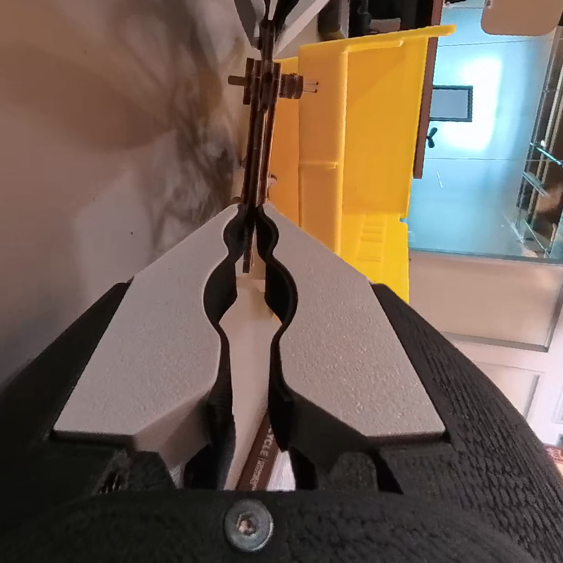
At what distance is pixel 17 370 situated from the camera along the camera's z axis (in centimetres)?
9.3

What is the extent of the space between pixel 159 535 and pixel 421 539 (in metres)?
0.032

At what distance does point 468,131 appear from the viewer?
11.775ft

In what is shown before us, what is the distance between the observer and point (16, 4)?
0.077 m

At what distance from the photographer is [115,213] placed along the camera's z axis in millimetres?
120

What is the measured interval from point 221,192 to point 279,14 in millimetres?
82

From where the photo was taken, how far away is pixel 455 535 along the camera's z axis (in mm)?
54

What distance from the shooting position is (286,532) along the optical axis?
0.174ft

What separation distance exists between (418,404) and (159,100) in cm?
12.4

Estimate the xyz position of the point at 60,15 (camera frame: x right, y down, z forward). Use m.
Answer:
(-0.054, -0.065, 0.089)

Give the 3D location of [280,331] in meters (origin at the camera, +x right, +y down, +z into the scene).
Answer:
(-0.001, 0.010, 0.085)

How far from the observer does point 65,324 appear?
0.106 meters

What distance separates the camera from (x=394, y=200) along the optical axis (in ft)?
1.694

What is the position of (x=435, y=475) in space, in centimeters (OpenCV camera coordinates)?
(2.2, 2.7, 6.4)

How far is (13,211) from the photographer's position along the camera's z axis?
0.085 meters
